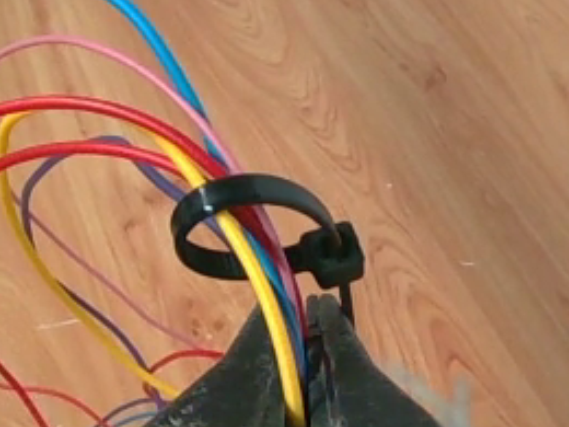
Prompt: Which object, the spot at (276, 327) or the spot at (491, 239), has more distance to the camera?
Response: spot at (491, 239)

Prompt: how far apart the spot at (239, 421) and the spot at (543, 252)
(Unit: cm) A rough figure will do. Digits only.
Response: 37

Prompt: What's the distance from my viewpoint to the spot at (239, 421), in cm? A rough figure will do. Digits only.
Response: 9

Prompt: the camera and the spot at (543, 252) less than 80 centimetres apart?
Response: yep

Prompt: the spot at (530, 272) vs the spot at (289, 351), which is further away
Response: spot at (530, 272)

